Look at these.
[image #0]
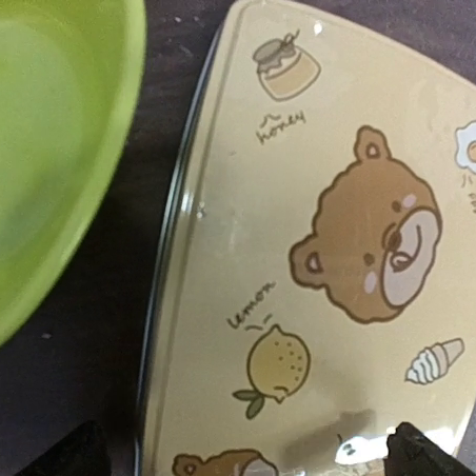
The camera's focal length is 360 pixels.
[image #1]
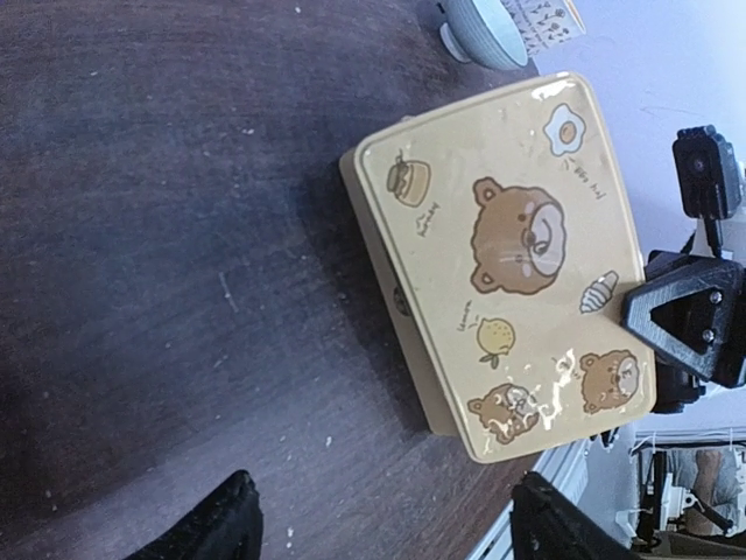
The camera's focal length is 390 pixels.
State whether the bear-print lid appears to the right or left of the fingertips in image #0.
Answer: right
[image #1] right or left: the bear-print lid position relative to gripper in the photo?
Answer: right
